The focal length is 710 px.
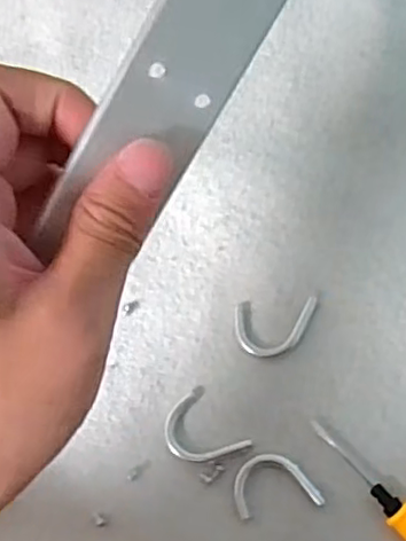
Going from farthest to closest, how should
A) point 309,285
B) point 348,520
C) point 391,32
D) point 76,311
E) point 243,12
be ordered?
point 391,32
point 309,285
point 348,520
point 243,12
point 76,311

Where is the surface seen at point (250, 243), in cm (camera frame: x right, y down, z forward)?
(2.7, -1.5, 39.7)

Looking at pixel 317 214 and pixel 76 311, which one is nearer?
pixel 76 311

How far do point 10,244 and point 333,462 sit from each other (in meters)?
0.23

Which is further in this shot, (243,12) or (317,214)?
(317,214)

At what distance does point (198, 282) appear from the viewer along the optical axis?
0.40 m

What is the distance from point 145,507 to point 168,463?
25 millimetres

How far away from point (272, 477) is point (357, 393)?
0.202ft

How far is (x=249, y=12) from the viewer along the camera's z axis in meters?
0.21

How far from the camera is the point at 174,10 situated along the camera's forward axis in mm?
200

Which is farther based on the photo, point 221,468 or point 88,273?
point 221,468

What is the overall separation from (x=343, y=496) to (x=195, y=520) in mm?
76

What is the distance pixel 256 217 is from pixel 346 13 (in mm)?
139

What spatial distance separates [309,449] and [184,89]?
217 mm

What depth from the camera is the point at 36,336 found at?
0.18 meters

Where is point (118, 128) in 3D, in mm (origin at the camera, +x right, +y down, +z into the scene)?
(-24, -40, 207)

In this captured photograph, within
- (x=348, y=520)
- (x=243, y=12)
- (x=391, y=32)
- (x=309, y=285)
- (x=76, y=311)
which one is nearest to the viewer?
(x=76, y=311)

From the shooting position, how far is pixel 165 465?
0.37 metres

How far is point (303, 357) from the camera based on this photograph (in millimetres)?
376

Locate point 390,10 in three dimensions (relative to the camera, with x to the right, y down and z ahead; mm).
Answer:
(112, -153, 428)

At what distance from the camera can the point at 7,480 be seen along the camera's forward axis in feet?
0.59

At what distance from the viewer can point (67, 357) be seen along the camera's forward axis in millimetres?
180

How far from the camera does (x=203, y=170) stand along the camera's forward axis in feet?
1.35
